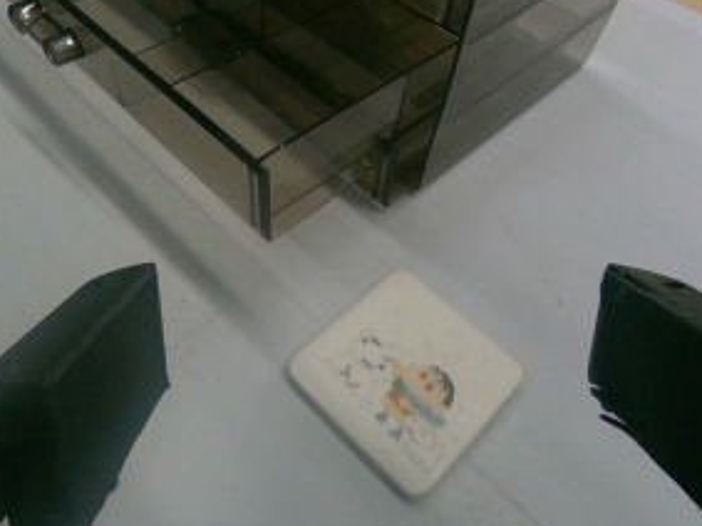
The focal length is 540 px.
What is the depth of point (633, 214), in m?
0.23
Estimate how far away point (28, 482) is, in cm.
6.5
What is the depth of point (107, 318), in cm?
7.5
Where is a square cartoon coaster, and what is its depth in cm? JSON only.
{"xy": [400, 370], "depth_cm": 17.8}
